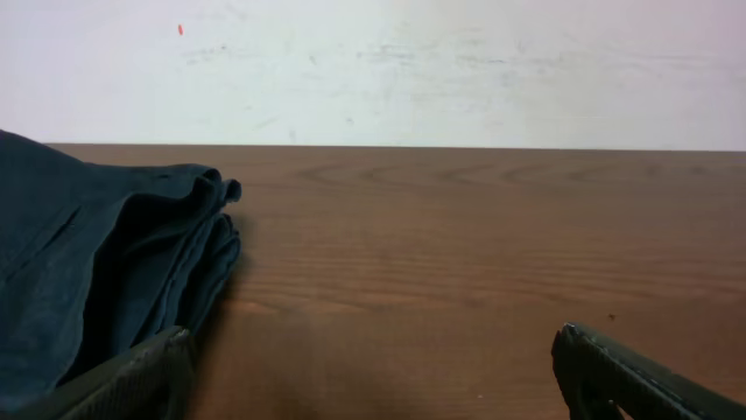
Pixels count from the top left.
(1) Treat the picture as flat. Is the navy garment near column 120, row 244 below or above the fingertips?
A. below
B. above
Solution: B
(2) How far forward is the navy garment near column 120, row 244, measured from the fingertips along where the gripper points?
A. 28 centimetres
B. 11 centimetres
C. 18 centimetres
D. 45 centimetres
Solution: B
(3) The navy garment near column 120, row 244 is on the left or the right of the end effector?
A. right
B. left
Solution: B
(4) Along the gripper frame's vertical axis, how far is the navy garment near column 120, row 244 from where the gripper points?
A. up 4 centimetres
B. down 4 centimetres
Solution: B
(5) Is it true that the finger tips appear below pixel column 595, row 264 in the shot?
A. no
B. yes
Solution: B
